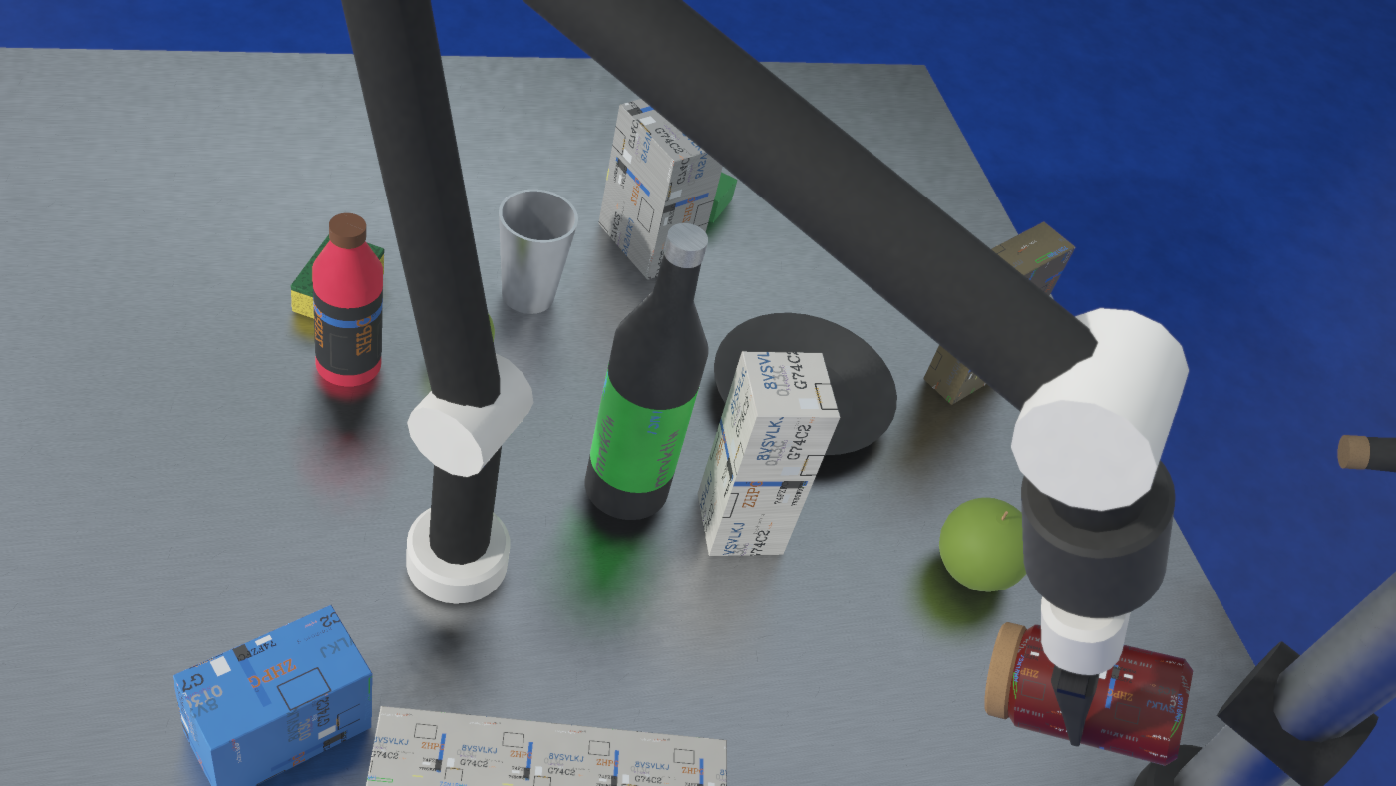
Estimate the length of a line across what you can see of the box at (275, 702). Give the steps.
Actual span ≈ 12.6 cm
Edge pixels: (189, 741), (365, 662)
Span in the image = sqrt((365 - 189)^2 + (741 - 662)^2) = 193 px
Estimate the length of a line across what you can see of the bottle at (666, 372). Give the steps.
Actual span ≈ 7.3 cm
Edge pixels: (610, 361), (700, 380)
Span in the image = sqrt((700 - 610)^2 + (380 - 361)^2) = 92 px
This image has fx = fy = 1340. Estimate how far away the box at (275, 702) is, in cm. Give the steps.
Depth = focal length * actual span / span in the image = 1340 * 12.6 / 193 = 87.5 cm
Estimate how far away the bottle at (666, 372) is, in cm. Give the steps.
Depth = focal length * actual span / span in the image = 1340 * 7.3 / 92 = 106.3 cm
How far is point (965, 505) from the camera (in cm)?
117.3
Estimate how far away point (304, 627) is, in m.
0.954
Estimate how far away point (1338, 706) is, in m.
0.867
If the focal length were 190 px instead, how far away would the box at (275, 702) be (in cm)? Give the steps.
Depth = focal length * actual span / span in the image = 190 * 12.6 / 193 = 12.4 cm
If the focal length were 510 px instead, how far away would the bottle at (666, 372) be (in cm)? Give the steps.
Depth = focal length * actual span / span in the image = 510 * 7.3 / 92 = 40.5 cm
